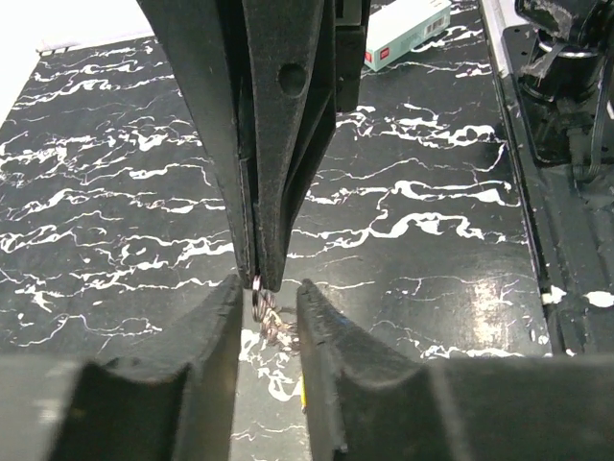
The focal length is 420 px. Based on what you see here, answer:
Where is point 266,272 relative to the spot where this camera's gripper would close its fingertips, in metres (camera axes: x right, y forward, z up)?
(-0.001, 0.004, 0.004)

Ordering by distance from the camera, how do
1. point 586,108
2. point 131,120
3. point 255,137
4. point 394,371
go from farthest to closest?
point 131,120
point 586,108
point 255,137
point 394,371

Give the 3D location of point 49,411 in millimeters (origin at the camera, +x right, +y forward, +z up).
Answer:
(-19, 29, -14)

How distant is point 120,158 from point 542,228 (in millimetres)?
480

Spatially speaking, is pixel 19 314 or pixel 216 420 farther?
pixel 19 314

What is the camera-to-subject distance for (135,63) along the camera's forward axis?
0.628m

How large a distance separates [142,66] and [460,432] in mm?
699

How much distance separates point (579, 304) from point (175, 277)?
357mm

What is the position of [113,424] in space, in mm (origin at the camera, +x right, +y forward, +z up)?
(-19, 39, -19)

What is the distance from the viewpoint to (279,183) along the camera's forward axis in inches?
5.30

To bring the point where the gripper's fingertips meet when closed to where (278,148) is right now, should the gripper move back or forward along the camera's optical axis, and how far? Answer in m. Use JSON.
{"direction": "back", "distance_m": 0.020}

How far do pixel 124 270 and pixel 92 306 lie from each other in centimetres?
4.9

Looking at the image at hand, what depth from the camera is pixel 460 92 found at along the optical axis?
0.471m

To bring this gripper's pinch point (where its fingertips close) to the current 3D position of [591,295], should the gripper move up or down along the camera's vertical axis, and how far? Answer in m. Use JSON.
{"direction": "down", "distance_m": 0.032}

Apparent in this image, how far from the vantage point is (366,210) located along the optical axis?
0.414 meters

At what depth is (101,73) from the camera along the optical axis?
2.082 ft

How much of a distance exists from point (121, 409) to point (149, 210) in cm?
45.8

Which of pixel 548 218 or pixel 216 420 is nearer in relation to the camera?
pixel 216 420

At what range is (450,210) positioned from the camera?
398mm

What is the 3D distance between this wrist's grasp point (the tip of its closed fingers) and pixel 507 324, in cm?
26.0

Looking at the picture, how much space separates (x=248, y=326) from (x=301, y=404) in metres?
0.083

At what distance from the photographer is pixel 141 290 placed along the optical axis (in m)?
0.414

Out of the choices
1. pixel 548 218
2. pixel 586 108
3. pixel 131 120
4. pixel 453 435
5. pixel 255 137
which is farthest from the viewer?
pixel 131 120

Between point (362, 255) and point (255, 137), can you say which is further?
point (362, 255)

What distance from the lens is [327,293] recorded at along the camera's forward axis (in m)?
0.377

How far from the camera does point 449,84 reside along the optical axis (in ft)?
1.577

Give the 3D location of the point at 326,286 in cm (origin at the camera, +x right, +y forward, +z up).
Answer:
(1.7, 38.1, -5.1)
